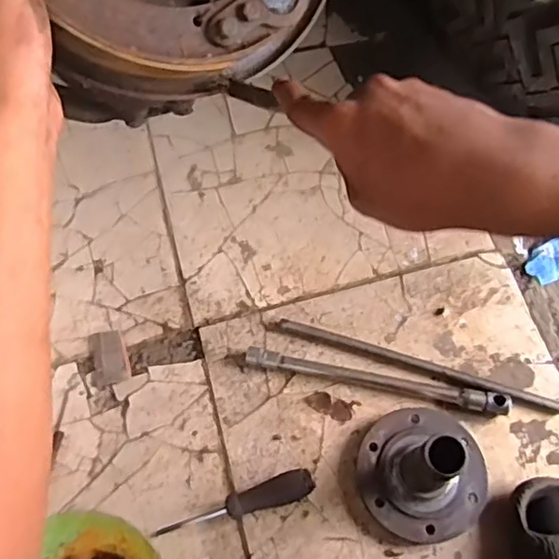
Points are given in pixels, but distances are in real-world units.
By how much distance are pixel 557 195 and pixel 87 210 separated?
669mm

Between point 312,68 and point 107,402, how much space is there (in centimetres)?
55.7

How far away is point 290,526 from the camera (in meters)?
0.653

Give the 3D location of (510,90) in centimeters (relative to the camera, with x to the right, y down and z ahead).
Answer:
(30.8, -25.2, 82.1)

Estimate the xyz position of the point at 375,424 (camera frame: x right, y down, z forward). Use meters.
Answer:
(0.107, 0.162, 0.688)

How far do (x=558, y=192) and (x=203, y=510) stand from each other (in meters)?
0.526

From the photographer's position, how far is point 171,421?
2.320ft

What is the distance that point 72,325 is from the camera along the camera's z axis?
29.66 inches

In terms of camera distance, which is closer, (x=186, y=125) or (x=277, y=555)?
(x=277, y=555)

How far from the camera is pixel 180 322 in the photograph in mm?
756

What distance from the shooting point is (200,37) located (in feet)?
1.238

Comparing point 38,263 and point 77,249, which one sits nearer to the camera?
point 38,263

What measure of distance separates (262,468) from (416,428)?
0.174 m

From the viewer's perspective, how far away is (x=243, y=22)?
0.382 m

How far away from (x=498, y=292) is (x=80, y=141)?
60.5 centimetres

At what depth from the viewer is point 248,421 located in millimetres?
702

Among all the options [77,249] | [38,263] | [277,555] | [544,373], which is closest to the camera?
[38,263]

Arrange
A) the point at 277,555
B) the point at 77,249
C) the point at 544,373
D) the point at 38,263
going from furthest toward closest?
the point at 77,249 > the point at 544,373 > the point at 277,555 > the point at 38,263

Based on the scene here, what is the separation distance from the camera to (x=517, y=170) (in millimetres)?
277

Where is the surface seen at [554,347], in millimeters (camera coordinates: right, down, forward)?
(326, 81, 732)

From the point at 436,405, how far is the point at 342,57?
0.549 meters

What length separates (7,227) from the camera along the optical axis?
0.285m
